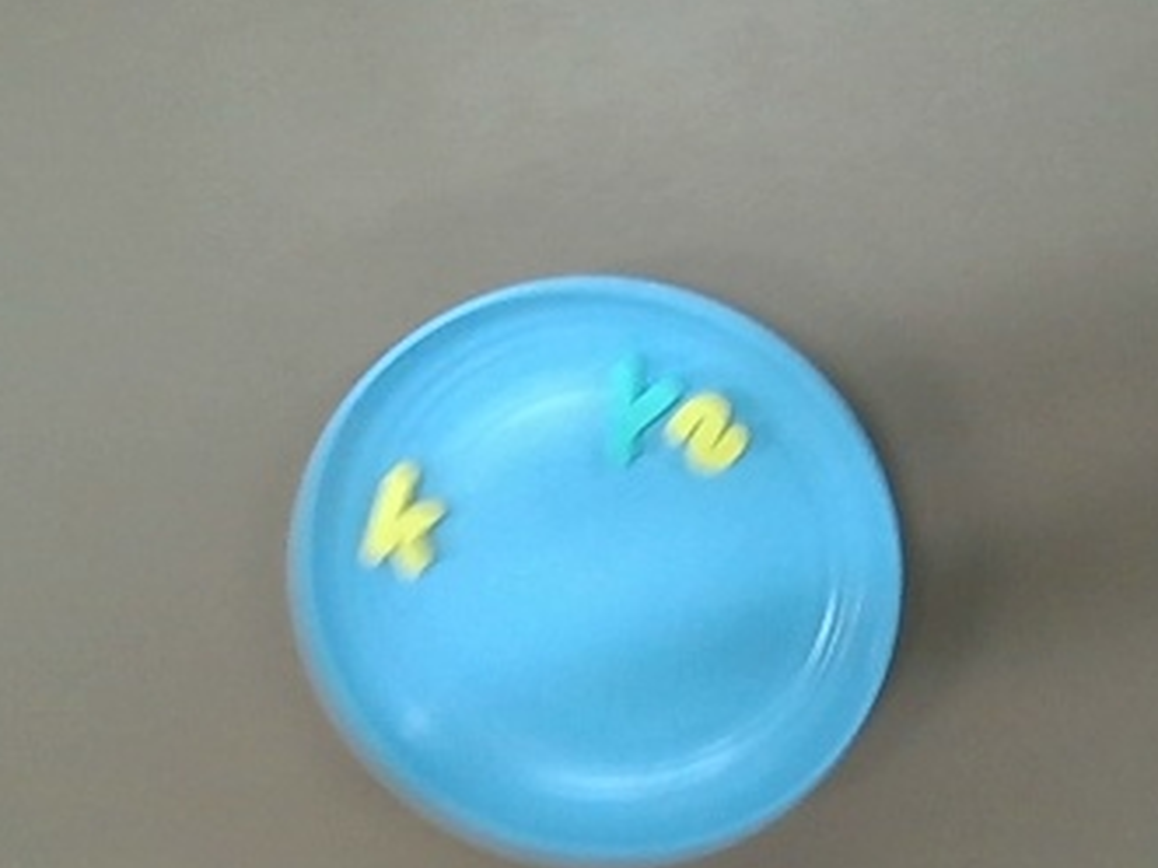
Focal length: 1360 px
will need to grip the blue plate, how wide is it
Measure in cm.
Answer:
19.8 centimetres
